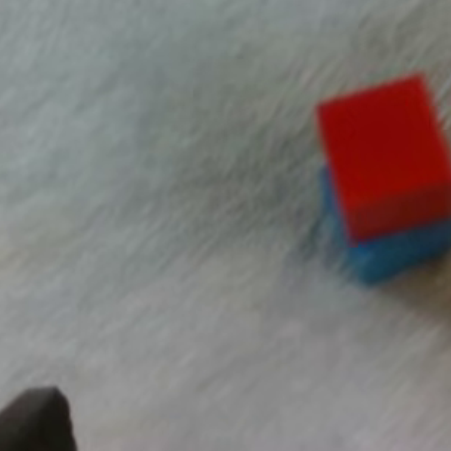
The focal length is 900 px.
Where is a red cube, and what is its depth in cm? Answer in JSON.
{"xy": [385, 156], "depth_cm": 31.3}
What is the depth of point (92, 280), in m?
0.36
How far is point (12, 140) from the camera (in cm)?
39.0
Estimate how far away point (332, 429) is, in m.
0.33
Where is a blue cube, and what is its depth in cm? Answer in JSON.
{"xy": [400, 243], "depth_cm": 33.6}
